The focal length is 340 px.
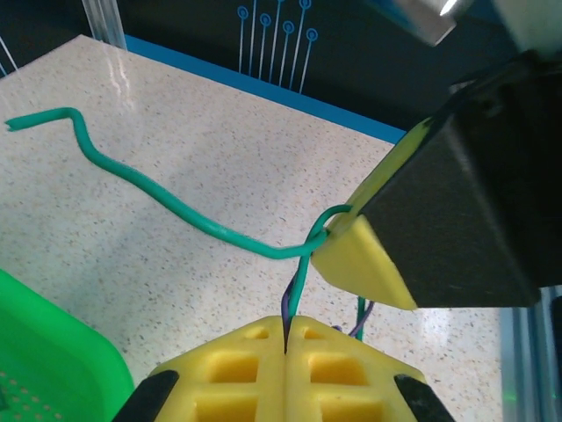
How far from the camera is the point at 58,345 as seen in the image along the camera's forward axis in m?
0.202

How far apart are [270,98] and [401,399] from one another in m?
0.531

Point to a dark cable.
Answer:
[285,316]

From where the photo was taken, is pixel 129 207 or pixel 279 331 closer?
pixel 279 331

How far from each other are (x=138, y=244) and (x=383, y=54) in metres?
0.398

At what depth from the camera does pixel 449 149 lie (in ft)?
0.297

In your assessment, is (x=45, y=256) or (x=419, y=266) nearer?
(x=419, y=266)

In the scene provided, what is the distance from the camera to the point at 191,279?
333 mm

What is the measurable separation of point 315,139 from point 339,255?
0.384m

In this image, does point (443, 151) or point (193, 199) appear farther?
point (193, 199)

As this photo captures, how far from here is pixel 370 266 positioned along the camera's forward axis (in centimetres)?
10.8

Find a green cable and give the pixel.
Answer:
(176, 207)

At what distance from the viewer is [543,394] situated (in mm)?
306

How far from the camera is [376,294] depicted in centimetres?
11.3

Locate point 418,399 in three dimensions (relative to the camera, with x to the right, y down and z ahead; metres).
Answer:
(0.023, 0.031, 0.056)

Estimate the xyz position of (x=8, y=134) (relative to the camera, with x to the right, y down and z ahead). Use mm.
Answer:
(-335, -93, 416)

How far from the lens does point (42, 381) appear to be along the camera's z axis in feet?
0.850

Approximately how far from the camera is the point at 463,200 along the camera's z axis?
93mm

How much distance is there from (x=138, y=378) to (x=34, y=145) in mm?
313
